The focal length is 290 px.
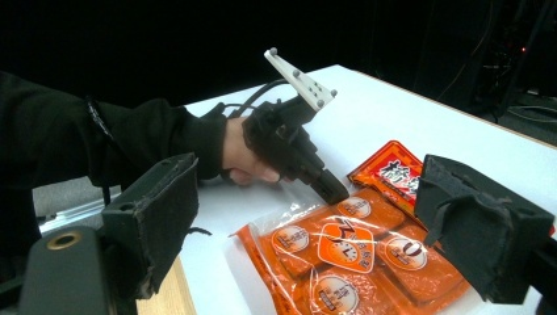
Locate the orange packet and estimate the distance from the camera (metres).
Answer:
(348,256), 0.253 metres

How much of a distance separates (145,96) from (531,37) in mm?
1634

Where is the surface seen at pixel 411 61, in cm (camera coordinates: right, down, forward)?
(69.7, -50.0, 147.9)

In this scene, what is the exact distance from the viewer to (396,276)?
23.6cm

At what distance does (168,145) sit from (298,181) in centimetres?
16.8

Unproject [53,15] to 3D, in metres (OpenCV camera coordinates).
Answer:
(-0.681, -0.431, 0.860)

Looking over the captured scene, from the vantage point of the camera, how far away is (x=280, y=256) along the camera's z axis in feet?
0.855

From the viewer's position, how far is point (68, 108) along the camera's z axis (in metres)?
0.311

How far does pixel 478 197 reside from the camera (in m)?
0.069

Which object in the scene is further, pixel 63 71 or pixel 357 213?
pixel 63 71

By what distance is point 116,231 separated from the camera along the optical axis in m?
0.062

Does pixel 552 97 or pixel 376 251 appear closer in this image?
pixel 376 251

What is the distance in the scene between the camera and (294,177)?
0.294m

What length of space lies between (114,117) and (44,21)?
2.766 feet

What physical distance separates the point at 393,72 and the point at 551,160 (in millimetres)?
1331

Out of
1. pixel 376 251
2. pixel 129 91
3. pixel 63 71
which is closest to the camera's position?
pixel 376 251

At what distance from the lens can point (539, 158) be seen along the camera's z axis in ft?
1.245

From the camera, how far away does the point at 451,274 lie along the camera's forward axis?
238 mm
